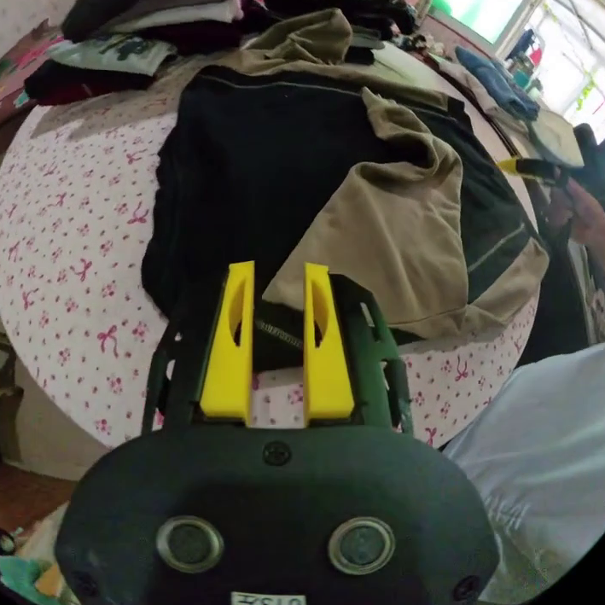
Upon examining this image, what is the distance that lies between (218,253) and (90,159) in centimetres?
27.5

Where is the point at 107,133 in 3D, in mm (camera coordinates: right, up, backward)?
(-313, 261, -237)

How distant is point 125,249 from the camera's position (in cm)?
21.8

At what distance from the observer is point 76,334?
0.186 metres

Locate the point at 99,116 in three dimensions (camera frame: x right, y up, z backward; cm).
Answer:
(-35.9, 31.8, -23.8)

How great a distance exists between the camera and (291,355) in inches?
9.00

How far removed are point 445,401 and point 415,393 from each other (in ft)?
0.184

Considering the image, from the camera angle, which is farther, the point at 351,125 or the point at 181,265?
the point at 351,125

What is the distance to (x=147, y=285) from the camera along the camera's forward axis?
0.704ft

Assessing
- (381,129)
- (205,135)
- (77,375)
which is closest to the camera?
(77,375)

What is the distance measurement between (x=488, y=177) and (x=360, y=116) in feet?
1.044

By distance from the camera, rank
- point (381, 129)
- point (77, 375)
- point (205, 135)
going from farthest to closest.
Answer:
point (381, 129), point (205, 135), point (77, 375)

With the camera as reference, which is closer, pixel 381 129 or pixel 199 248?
pixel 199 248

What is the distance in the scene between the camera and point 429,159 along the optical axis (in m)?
0.315

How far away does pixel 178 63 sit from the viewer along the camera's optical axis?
0.991 ft

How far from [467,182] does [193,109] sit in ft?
1.614

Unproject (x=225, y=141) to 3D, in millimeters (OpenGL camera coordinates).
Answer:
(-99, 210, -257)

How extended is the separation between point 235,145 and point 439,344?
0.370 meters

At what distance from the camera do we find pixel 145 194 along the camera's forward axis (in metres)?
0.235

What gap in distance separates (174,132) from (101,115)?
21.9 centimetres

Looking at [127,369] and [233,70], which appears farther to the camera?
[233,70]

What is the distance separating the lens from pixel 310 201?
273 mm

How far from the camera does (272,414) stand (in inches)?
8.67
